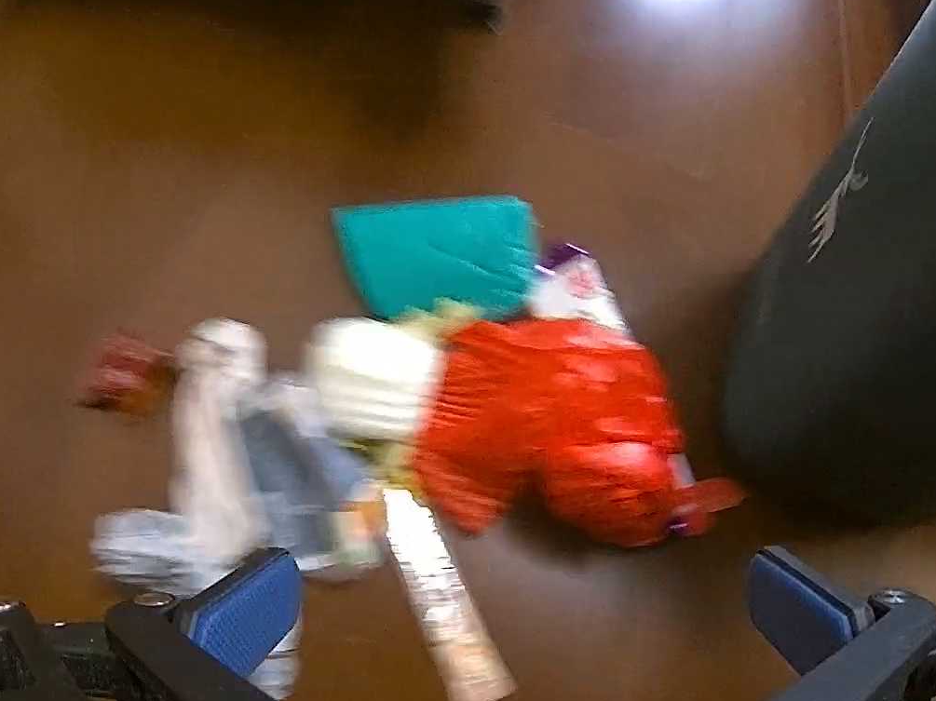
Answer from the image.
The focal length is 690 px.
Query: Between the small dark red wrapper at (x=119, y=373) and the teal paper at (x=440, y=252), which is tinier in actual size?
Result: small dark red wrapper
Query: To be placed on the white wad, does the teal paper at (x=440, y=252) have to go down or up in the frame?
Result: down
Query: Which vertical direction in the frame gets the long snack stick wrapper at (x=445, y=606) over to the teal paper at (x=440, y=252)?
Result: up
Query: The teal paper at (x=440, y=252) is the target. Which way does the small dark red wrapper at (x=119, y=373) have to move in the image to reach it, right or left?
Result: right
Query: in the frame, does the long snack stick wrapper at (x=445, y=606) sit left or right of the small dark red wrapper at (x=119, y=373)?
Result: right
